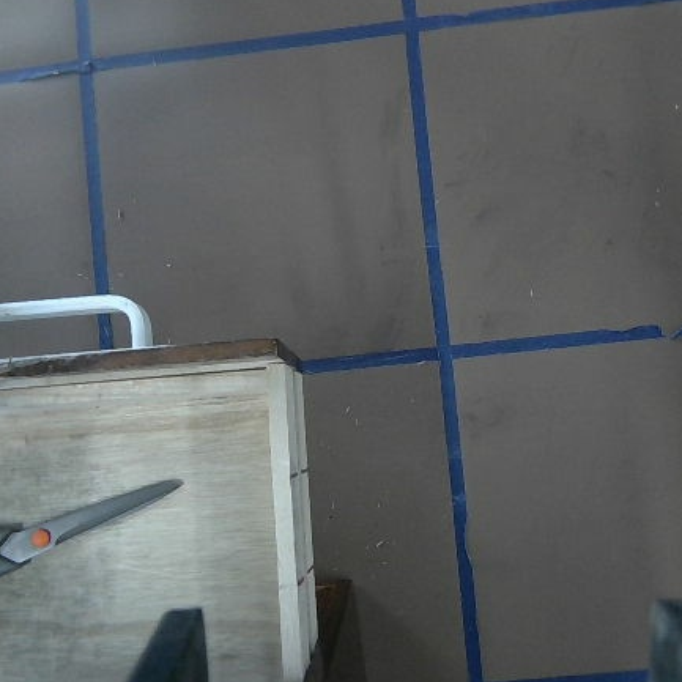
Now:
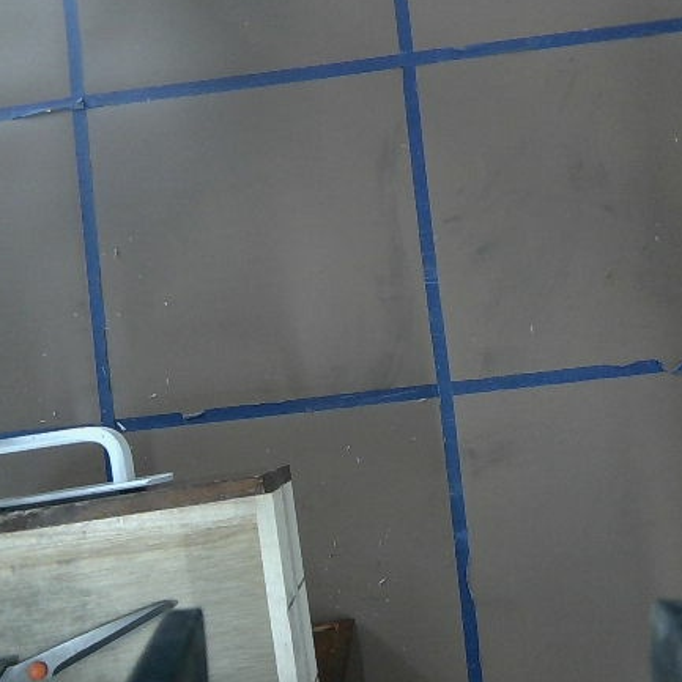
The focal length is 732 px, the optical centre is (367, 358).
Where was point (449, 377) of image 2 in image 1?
[449, 340]
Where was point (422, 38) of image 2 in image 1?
[426, 4]
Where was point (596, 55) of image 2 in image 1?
[598, 23]
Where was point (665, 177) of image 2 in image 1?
[666, 144]
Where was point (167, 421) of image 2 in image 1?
hidden
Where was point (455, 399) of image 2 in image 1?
[455, 362]
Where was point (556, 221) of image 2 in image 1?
[557, 186]
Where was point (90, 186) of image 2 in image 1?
[95, 148]
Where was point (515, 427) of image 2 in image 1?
[514, 391]
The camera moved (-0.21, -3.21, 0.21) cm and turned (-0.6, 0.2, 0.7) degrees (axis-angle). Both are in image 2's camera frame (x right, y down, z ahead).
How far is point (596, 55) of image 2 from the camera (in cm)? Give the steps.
Match in image 1: (598, 23)
Lens distortion: small
With the camera's turn undone = (598, 23) rotated by (0.6, -0.2, -0.7) degrees = (592, 11)
Disparity in y = 11 - 55 = -44 px
Pixels from centre = 11 - 358 = -347 px
Depth = (focal length * move down - pixels from centre * move ahead) / disparity = (732 * (-3.21) - (-347) * 0.21) / (-44) = (-2349.72 - (-72.87)) / (-44) = -2276.85 / (-44) = 51.7 cm
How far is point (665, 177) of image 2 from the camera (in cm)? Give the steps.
Match in image 1: (666, 144)
Lens distortion: small
With the camera's turn undone = (666, 144) rotated by (0.6, -0.2, -0.7) degrees = (661, 132)
Disparity in y = 132 - 177 = -45 px
Pixels from centre = 132 - 358 = -226 px
Depth = (focal length * move down - pixels from centre * move ahead) / disparity = (732 * (-3.21) - (-226) * 0.21) / (-45) = (-2349.72 - (-47.46)) / (-45) = -2302.26 / (-45) = 51.2 cm
